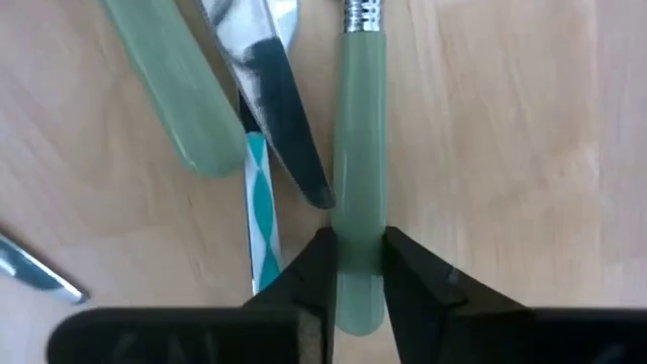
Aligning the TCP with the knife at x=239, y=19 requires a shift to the left.
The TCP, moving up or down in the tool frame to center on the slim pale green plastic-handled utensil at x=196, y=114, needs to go 4.5 cm up.
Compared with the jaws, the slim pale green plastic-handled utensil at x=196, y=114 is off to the left.
